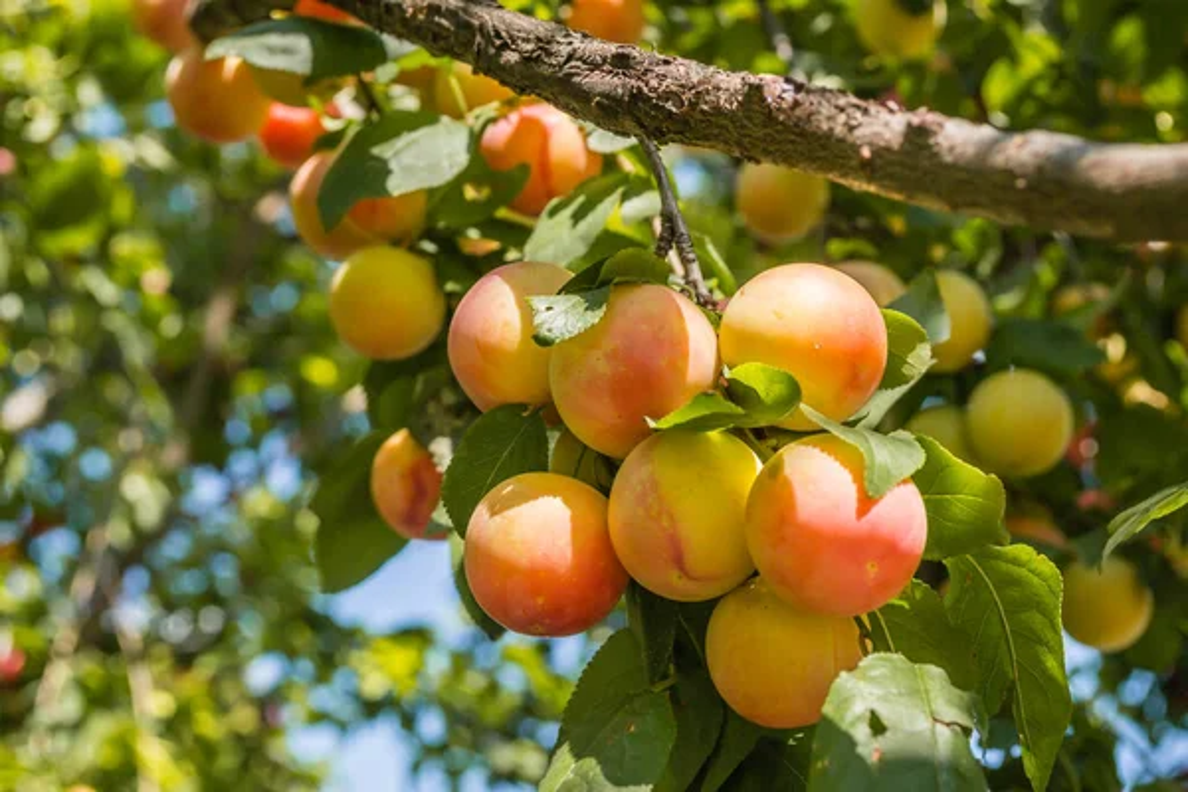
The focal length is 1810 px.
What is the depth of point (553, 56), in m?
0.399
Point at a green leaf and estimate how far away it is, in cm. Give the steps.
Pixel: (305, 46)
Endpoints: (210, 44), (393, 50)
Size in the image = √((393 - 210)² + (50 - 44)²) = 183 px
Real size ≈ 5.2 cm
Depth = focal length · real size / size in the image = 1810 · 5.2 / 183 = 51.4 cm
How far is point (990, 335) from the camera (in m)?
0.586
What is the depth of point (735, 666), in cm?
38.1
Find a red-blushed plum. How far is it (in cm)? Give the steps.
Pixel: (832, 529)
Endpoints: (761, 472), (903, 587)
Size in the image = √((903 - 761)² + (587 - 472)²) = 183 px
Real size ≈ 3.7 cm
Depth = focal length · real size / size in the image = 1810 · 3.7 / 183 = 36.6 cm
